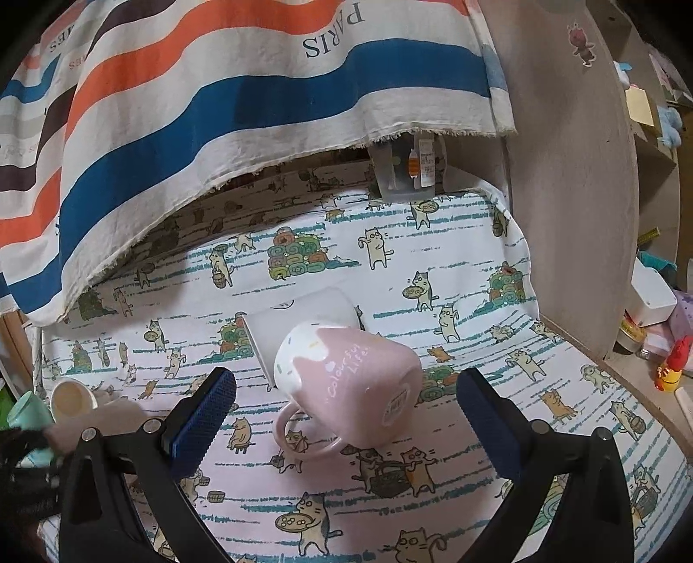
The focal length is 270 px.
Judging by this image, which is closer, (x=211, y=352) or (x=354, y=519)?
(x=354, y=519)

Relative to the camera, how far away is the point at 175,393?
27.1cm

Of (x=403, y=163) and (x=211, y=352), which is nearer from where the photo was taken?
(x=403, y=163)

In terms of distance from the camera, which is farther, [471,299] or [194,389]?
[471,299]

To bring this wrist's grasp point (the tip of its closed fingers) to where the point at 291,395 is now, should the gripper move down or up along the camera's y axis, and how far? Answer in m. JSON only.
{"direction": "down", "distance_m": 0.043}

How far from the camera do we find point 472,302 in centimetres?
34.0

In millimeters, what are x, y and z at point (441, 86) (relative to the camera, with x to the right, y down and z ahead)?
(100, -218, 206)

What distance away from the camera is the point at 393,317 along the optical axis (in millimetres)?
339

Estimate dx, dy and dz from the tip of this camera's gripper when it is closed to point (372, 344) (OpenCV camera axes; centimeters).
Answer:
(1.7, -0.1, 4.7)

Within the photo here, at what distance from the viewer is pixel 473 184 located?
0.33 metres

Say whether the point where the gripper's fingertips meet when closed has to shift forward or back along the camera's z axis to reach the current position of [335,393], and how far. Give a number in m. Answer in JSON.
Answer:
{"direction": "forward", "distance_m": 0.030}

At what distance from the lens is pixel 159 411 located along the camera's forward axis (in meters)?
0.24

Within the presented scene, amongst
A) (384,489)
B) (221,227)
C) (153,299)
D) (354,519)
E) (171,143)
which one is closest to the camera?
(354,519)

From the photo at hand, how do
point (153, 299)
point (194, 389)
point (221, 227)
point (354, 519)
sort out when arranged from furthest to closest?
point (221, 227) > point (153, 299) > point (194, 389) > point (354, 519)

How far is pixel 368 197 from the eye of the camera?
1.256 ft

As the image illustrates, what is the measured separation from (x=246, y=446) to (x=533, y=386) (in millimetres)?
270

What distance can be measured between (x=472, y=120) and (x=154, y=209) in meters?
0.38

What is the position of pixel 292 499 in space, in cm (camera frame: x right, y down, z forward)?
(-3.9, 14.8, 14.4)

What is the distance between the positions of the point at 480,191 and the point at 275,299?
31.7cm

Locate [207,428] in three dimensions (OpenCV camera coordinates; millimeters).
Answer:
(-50, 49, 77)

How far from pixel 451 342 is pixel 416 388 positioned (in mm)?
159

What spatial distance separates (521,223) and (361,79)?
0.28 m

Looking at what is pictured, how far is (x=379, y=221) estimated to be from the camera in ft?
1.04

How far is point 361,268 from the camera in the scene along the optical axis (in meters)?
0.33

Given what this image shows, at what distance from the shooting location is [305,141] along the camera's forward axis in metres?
0.28

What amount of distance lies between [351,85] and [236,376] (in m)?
0.38

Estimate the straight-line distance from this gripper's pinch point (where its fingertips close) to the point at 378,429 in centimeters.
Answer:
6.6
